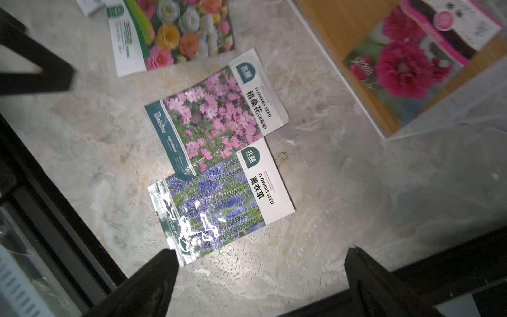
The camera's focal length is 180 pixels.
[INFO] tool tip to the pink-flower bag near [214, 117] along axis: 17.5 cm
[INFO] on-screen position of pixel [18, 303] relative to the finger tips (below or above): Below
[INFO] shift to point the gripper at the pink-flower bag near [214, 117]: Left 6.1 cm, then up 2.4 cm
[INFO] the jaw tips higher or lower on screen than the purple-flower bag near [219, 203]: Lower
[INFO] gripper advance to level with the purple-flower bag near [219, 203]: 12.9 cm
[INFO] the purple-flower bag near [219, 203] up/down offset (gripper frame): Down 7.5 cm
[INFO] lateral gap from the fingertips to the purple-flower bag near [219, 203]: Left 5.4 cm
